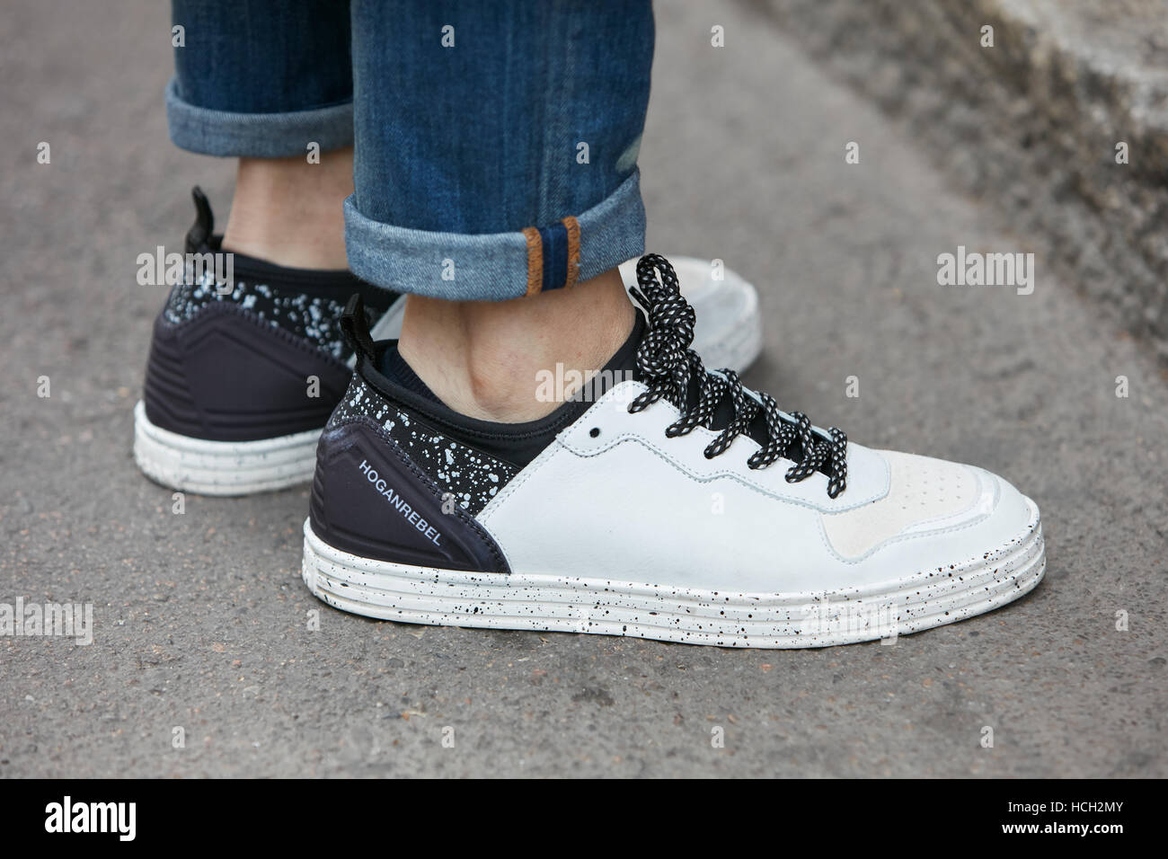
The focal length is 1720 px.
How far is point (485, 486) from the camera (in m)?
0.692
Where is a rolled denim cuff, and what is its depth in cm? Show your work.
Location: (499, 252)
Endpoints: (349, 265), (643, 237)
Size in the image = sqrt((643 - 349)^2 + (265 - 237)^2) = 295 px
Actual size ≈ 11.1 cm
Depth = focal length * actual size / size in the image = 1720 * 11.1 / 295 = 64.7 cm
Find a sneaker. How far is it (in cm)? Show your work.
Location: (647, 512)
Endpoints: (314, 482), (1039, 541)
Size in the image = sqrt((1039 - 314)^2 + (541 - 482)^2) = 727 px
Actual size ≈ 29.3 cm
Depth = focal length * actual size / size in the image = 1720 * 29.3 / 727 = 69.3 cm
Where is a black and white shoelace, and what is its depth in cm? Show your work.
Location: (720, 385)
Endpoints: (633, 296), (836, 494)
Size in the image = sqrt((836 - 633)^2 + (494 - 296)^2) = 284 px
Actual size ≈ 11.5 cm
Depth = focal length * actual size / size in the image = 1720 * 11.5 / 284 = 69.6 cm
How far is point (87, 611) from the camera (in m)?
0.731
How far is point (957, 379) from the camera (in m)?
0.909
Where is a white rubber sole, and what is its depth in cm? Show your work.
Location: (669, 602)
Endpoints: (307, 584), (1026, 590)
Size in the image = sqrt((1026 - 307)^2 + (590 - 584)^2) = 719 px
Actual size ≈ 29.3 cm
Depth = focal length * actual size / size in the image = 1720 * 29.3 / 719 = 70.1 cm
